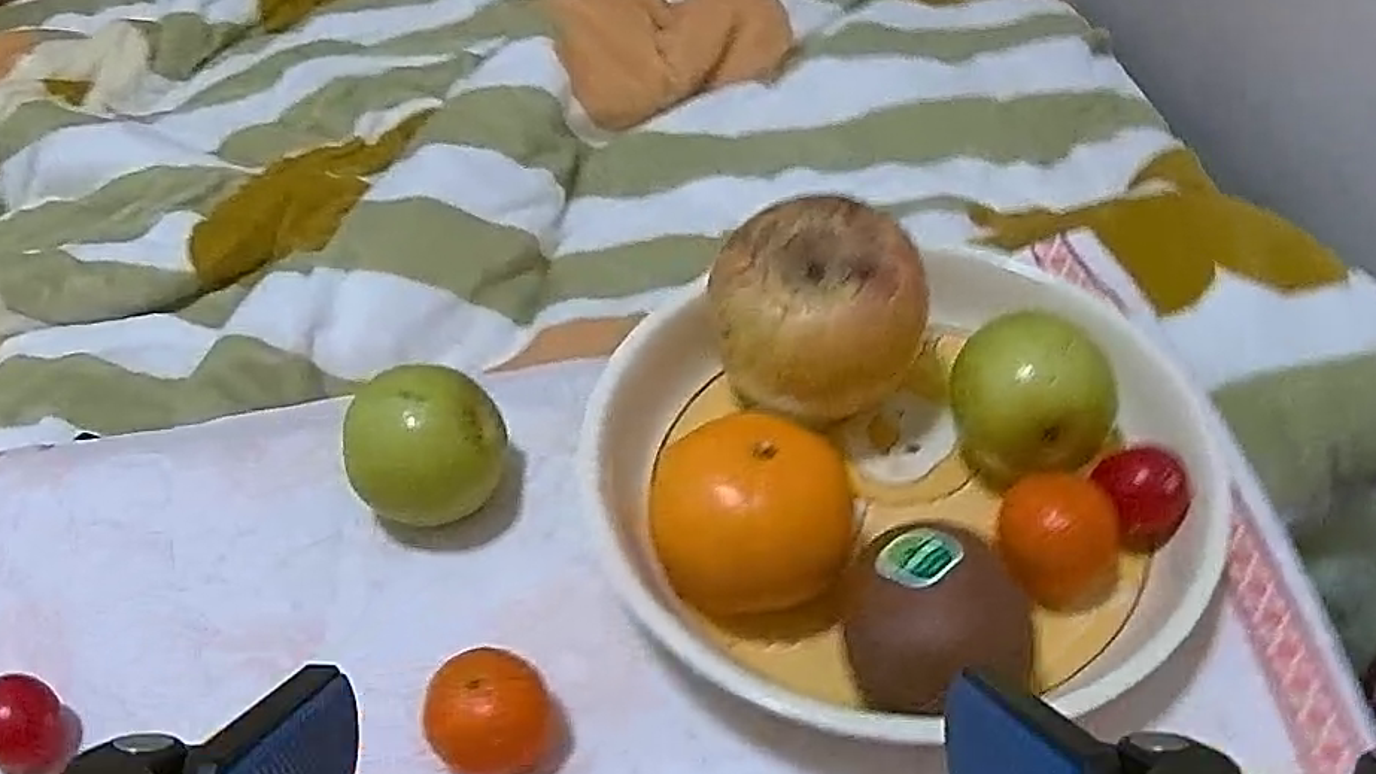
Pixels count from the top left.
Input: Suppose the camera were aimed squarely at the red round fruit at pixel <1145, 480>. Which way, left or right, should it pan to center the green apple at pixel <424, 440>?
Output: left
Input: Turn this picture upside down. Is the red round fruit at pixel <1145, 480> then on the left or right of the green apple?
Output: left
